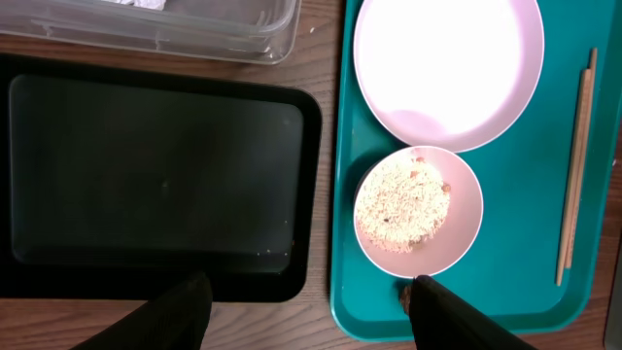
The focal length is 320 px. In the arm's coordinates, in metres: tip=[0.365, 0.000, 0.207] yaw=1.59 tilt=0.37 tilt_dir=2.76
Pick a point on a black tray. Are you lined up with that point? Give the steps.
Black tray: pixel (160, 161)
Where the gripper would land: (278, 185)
Offset right in the image ≈ -0.106 m
Offset up in the image ≈ 0.022 m
Image right, in the arm's axes = (cos(yaw), sin(yaw)) = (cos(1.59), sin(1.59)) = (-0.019, 1.000)
Image up, in the arm's axes = (-sin(yaw), cos(yaw)) = (-1.000, -0.019)
Move = offset right * image right + offset up * image up = -0.106 * (-0.019, 1.000) + 0.022 * (-1.000, -0.019) = (-0.020, -0.106) m
New position = tip + move = (0.365, 0.000) + (-0.020, -0.106) = (0.345, -0.106) m
Length of the move = sqrt((-0.020)^2 + (-0.106)^2) = 0.108 m
Lined up (within 0.02 m)? 0.108 >= 0.02, so no
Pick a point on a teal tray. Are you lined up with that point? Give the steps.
Teal tray: pixel (501, 277)
Where the gripper would land: (278, 185)
Offset right in the image ≈ 0.251 m
Offset up in the image ≈ -0.109 m
Image right, in the arm's axes = (cos(yaw), sin(yaw)) = (cos(1.59), sin(1.59)) = (-0.019, 1.000)
Image up, in the arm's axes = (-sin(yaw), cos(yaw)) = (-1.000, -0.019)
Move = offset right * image right + offset up * image up = 0.251 * (-0.019, 1.000) + (-0.109) * (-1.000, -0.019) = (0.104, 0.253) m
New position = tip + move = (0.365, 0.000) + (0.104, 0.253) = (0.469, 0.253) m
Length of the move = sqrt(0.104^2 + 0.253^2) = 0.274 m
Lined up (within 0.02 m)? 0.274 >= 0.02, so no
